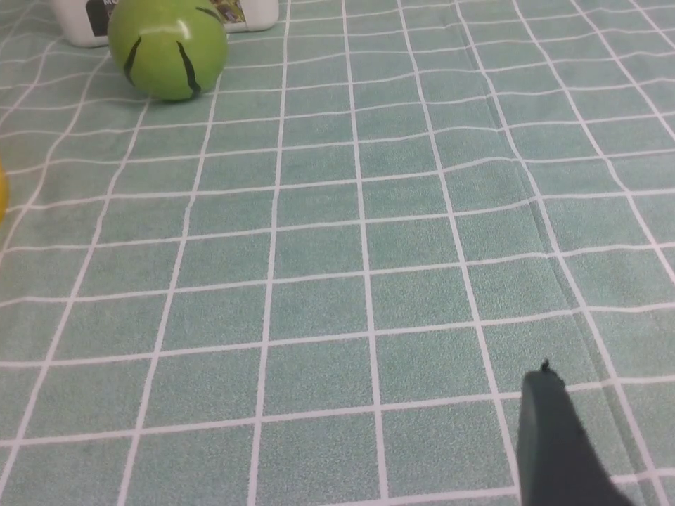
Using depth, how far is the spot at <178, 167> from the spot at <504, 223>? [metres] About 0.204 metres
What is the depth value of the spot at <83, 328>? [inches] About 12.2 inches
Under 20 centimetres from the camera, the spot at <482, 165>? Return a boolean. False
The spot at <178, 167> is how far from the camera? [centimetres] About 40.6 centimetres
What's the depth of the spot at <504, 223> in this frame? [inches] About 13.2 inches
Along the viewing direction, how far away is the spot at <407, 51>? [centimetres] About 49.2 centimetres
